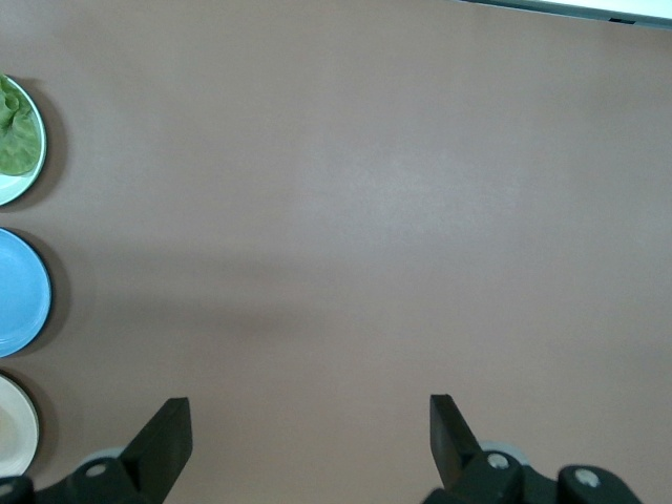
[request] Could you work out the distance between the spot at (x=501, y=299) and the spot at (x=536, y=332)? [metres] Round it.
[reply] 0.08
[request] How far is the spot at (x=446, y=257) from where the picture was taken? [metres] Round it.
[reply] 0.62
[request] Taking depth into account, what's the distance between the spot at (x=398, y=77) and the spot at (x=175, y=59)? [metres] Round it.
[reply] 0.33
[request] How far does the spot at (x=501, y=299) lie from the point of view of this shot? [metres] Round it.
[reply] 0.62
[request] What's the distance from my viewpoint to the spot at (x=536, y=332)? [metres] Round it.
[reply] 0.63
